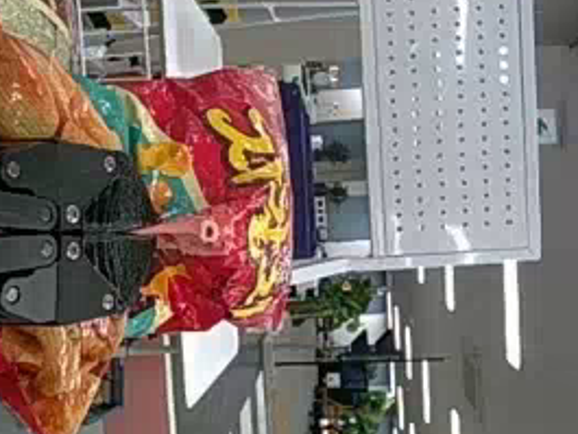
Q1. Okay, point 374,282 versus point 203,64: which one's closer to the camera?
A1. point 203,64

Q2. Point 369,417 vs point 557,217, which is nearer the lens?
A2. point 557,217

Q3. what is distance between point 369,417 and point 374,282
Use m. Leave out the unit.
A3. 2.35

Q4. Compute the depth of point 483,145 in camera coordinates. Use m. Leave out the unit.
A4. 0.52

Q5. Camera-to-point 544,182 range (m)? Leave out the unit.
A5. 3.25

